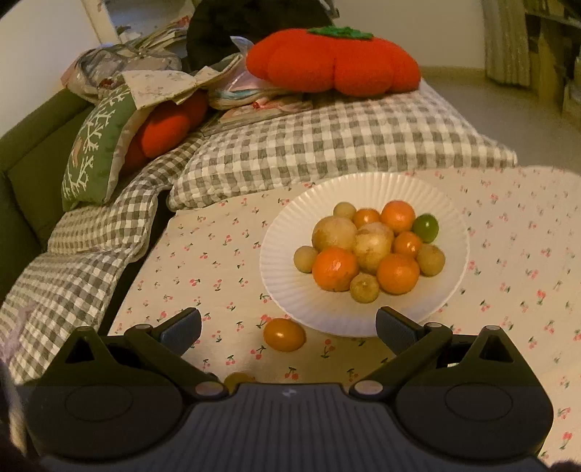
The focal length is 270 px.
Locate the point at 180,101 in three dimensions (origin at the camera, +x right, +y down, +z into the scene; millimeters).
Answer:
(-236, -318, 496)

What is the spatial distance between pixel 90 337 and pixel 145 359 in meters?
0.022

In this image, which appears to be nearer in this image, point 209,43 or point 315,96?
point 315,96

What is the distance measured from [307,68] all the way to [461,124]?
0.269 metres

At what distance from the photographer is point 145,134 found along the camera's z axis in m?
0.516

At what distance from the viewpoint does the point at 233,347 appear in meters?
0.261

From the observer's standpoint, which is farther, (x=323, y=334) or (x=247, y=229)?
(x=247, y=229)

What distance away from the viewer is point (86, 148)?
0.426m

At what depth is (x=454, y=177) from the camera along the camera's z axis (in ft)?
1.040

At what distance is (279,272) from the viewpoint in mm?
265

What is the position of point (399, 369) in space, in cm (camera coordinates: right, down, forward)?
(3.0, 3.3, 6.3)

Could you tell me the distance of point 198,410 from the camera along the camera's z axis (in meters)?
0.047

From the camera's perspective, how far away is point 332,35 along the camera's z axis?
1.314 ft

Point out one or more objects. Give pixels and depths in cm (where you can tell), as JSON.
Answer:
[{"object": "yellow-green fruit", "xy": [238, 379]}, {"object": "white plate", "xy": [287, 261], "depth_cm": 27.9}, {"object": "orange fruit", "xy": [284, 334], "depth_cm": 23.1}]

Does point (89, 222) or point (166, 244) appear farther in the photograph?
point (89, 222)

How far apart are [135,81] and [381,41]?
542 mm

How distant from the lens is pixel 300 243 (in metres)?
0.296

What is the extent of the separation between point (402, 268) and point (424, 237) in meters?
0.052
